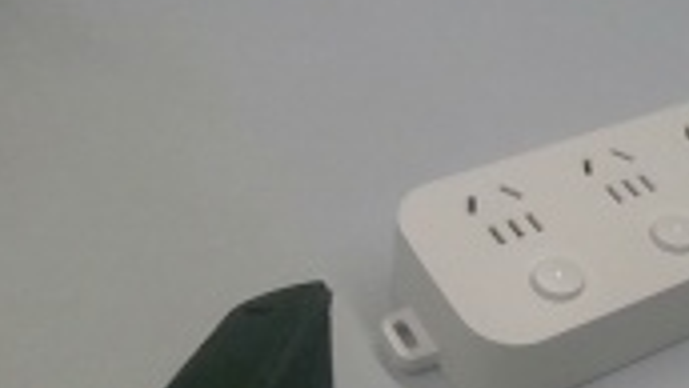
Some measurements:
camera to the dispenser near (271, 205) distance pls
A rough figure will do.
Not found.
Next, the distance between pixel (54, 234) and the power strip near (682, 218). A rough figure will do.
~20 centimetres.
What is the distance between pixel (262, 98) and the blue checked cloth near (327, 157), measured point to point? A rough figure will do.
Not visible.
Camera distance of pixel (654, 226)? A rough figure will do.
~25 centimetres.
